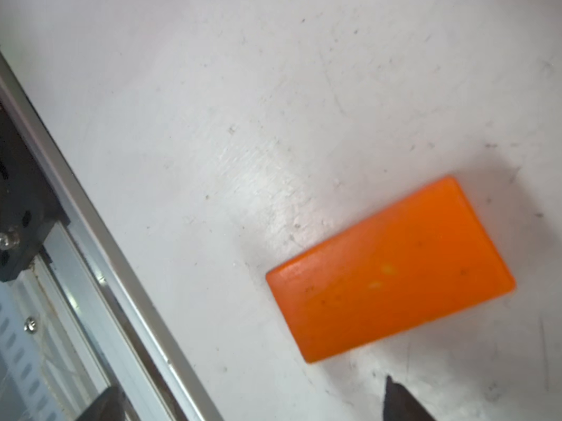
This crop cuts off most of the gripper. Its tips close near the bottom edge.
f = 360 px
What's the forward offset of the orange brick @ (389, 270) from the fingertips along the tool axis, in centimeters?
Approx. 2.1cm
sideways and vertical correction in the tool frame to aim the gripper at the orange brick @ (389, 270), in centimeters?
3.6cm right, then 2.6cm up
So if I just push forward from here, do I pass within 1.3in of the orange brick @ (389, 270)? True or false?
False
